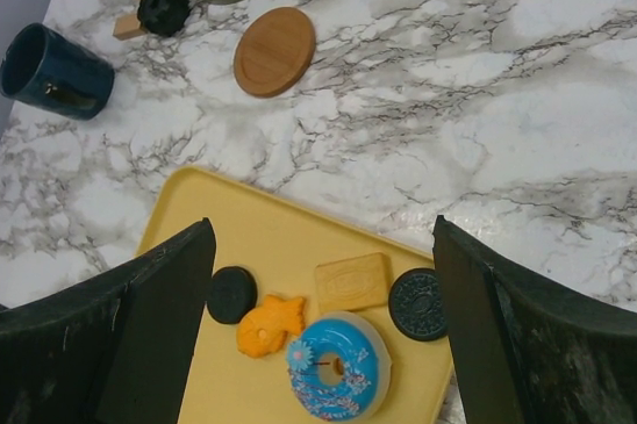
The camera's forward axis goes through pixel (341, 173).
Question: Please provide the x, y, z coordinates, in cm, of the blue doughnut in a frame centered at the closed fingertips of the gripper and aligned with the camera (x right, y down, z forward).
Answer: (0.7, 8.4, 14.1)

